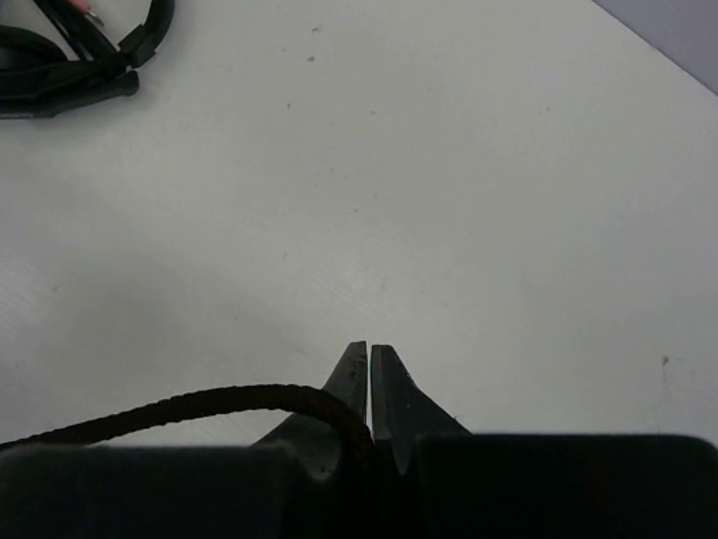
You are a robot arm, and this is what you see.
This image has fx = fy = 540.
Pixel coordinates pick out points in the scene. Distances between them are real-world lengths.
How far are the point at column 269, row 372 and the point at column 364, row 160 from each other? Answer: About 7.8 inches.
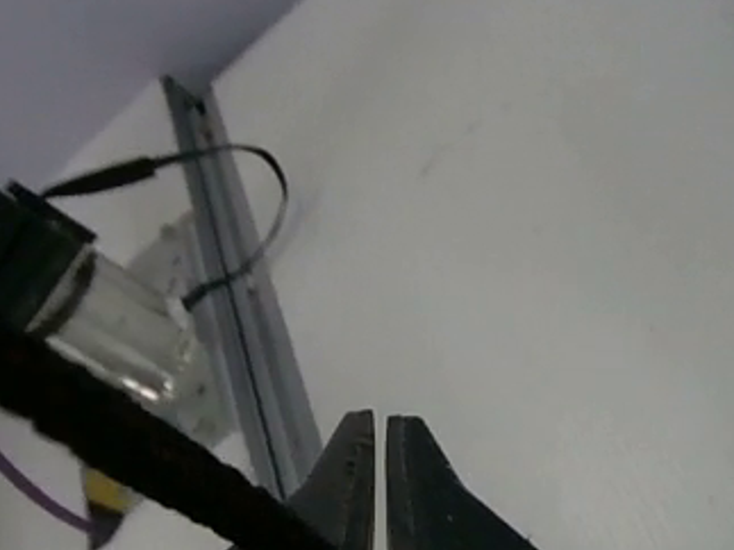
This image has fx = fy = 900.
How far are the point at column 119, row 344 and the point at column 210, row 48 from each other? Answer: About 13.1 inches.
